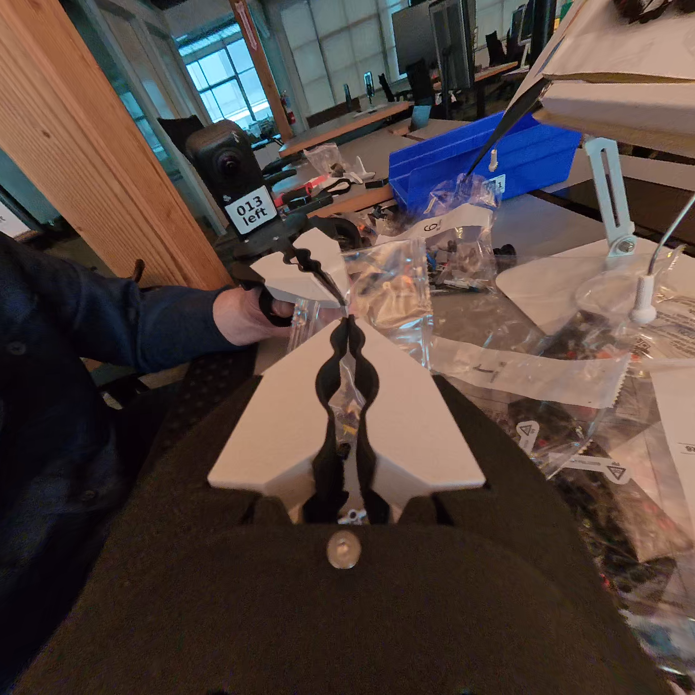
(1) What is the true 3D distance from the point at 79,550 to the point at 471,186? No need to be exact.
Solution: 63 cm.
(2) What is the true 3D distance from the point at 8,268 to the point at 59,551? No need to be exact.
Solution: 28 cm.
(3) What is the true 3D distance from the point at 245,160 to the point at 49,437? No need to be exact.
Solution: 34 cm.
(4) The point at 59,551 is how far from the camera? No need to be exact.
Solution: 28 cm.
